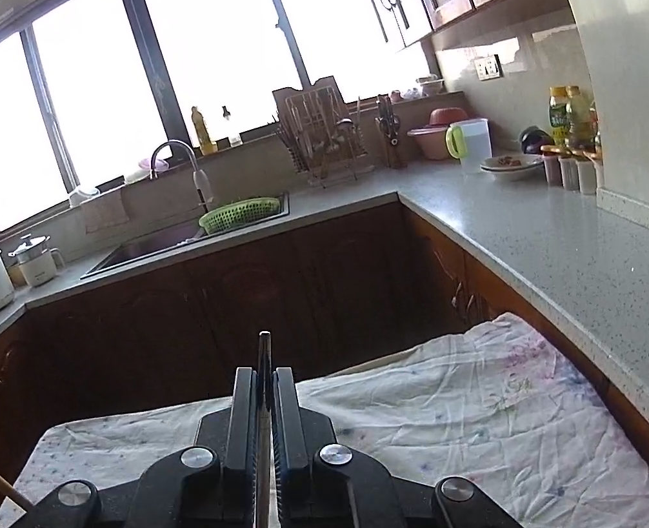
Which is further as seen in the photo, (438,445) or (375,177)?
(375,177)

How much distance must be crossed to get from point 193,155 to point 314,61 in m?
0.689

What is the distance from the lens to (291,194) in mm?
1467

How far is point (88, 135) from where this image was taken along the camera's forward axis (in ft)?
5.207

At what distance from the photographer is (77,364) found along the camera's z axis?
3.968 feet

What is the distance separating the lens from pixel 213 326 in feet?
3.959

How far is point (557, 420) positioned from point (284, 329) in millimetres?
976

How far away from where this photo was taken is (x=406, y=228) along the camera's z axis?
114.5 centimetres

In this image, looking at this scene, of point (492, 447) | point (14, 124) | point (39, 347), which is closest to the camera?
point (492, 447)

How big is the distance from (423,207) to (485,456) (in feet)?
2.223

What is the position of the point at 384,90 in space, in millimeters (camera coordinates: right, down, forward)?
(294, -776, 1668)

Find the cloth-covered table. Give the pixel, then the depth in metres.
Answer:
(477,414), 0.374 metres

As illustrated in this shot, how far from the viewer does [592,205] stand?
2.168 ft

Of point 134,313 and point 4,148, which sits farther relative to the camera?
point 4,148

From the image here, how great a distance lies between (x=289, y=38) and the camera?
5.110 feet

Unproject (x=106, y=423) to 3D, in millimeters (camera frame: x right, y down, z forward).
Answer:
(-301, 228, 468)

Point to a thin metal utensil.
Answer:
[264,356]

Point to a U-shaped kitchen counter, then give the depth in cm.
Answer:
(541,227), 63.6 cm

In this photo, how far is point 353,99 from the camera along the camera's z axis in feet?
5.482

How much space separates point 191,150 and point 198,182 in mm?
139
